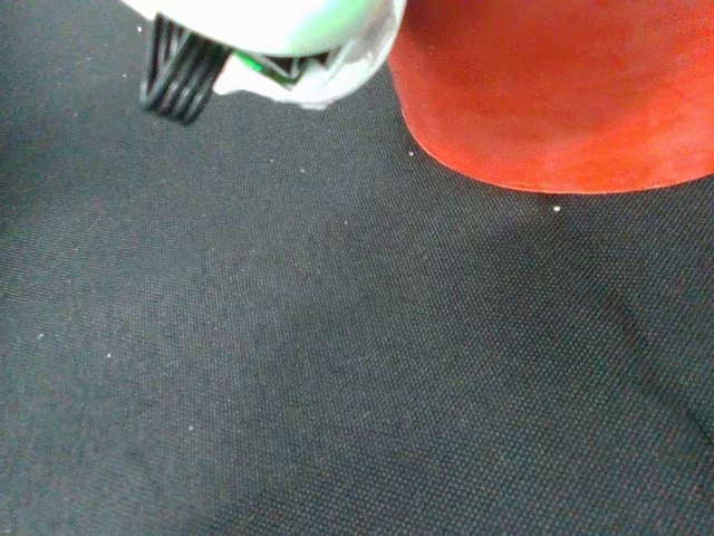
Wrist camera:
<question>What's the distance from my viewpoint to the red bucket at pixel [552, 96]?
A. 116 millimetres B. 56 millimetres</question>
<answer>A</answer>
